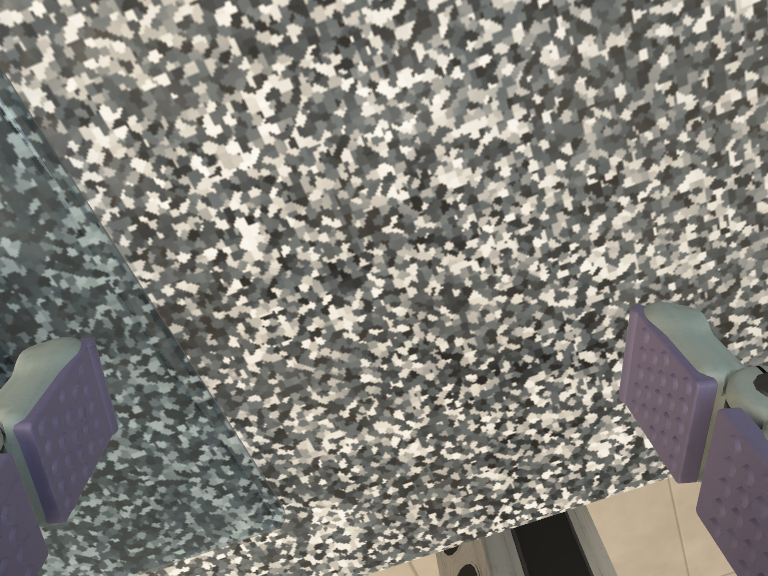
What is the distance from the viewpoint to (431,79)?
0.269 m

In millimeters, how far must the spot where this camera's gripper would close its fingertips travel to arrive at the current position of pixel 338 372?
198

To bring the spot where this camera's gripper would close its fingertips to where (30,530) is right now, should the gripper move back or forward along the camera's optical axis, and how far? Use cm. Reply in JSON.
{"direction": "back", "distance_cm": 3.3}

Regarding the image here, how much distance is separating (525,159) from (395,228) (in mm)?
64

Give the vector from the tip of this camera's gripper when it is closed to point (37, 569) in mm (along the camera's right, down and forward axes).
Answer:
(-52, 29, -33)

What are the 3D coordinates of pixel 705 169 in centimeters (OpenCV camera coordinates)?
(14.3, -5.3, 29.8)

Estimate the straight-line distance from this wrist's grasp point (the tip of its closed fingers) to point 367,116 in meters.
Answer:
0.160

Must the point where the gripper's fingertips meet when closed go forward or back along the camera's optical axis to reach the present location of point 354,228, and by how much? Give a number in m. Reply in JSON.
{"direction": "forward", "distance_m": 0.158}

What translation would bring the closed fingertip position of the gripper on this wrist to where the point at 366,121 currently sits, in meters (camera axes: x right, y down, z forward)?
(-0.004, -0.084, 0.136)

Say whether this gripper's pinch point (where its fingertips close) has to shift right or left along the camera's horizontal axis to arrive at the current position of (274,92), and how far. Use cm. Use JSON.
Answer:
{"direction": "left", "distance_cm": 4.0}

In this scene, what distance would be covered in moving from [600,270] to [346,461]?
166 millimetres

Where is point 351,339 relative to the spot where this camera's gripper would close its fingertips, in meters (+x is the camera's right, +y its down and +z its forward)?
(-0.012, 0.009, 0.187)

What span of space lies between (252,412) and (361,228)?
0.115 m

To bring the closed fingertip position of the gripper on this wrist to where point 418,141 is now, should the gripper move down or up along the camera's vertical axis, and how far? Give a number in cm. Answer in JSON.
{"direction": "up", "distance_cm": 7.7}

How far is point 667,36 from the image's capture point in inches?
10.57

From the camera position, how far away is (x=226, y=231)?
0.961 feet

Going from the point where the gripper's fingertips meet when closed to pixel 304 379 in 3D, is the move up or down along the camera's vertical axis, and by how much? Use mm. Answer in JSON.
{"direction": "down", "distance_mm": 30}

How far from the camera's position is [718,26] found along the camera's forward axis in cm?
26.8

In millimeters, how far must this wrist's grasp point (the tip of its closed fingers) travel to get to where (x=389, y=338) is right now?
188

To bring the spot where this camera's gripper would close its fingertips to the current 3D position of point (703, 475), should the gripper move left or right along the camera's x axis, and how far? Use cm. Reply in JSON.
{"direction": "right", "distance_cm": 5.6}
